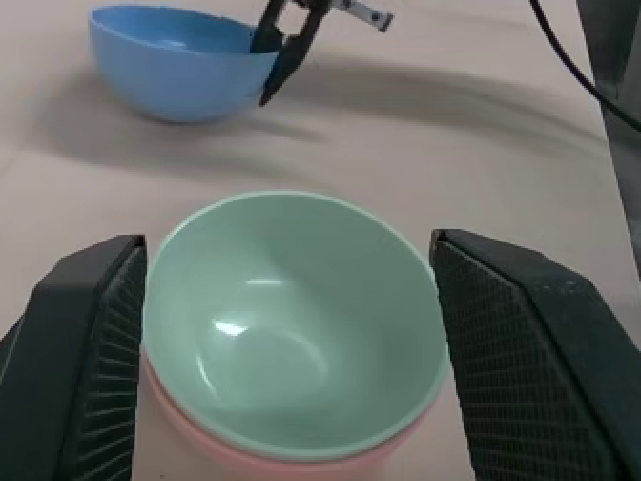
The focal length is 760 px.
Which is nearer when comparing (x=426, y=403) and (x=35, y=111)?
(x=426, y=403)

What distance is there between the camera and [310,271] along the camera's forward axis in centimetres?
38.0

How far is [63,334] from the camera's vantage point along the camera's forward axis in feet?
0.227

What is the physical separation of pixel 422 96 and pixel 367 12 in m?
0.093

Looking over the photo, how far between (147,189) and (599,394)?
41.1 cm

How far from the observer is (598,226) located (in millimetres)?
480

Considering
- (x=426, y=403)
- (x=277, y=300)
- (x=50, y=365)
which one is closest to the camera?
(x=50, y=365)

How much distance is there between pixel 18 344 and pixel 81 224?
37.9cm

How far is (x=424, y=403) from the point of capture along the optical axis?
299 mm

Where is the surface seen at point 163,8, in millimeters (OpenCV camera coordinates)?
(-110, -162, 509)

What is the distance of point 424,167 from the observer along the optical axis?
50.1 centimetres

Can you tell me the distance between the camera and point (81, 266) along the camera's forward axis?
3.28 inches

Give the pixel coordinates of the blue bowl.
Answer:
(170,60)

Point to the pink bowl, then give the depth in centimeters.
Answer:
(294, 470), 28.9 centimeters

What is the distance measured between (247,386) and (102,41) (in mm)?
240

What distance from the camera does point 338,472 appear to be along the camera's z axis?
295mm

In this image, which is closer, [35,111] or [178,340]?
[178,340]

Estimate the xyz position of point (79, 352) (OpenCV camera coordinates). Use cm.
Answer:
(-2.2, 1.0, 6.8)

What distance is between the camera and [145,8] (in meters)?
0.504
